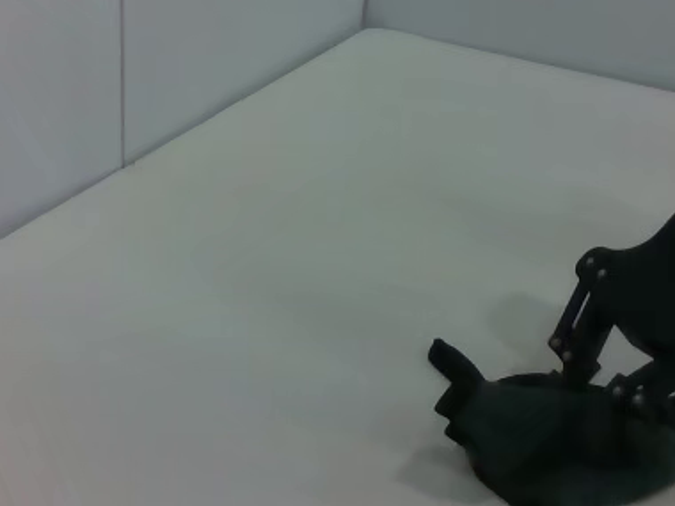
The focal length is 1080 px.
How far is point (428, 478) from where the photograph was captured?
18.63 inches

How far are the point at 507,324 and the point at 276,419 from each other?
0.157 metres

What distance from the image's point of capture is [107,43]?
2.140 ft

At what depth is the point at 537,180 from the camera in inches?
29.89

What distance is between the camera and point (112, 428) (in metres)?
0.479

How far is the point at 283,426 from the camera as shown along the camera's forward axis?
49.3 centimetres

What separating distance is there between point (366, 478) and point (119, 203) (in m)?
0.276

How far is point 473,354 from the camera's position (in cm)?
56.2

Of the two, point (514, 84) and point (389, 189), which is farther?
point (514, 84)

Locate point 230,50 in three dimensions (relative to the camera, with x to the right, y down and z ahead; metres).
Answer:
(-0.079, -0.149, 0.794)

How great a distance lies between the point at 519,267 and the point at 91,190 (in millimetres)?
268

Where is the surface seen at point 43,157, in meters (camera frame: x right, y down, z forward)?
(-0.171, -0.056, 0.630)

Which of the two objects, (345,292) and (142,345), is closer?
(142,345)

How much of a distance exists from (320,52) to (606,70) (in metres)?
0.252

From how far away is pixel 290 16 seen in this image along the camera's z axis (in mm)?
868

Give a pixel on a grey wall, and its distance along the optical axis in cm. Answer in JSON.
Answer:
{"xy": [27, 41], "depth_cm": 58.8}

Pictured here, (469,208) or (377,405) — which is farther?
(469,208)

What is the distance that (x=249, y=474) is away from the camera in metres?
0.463
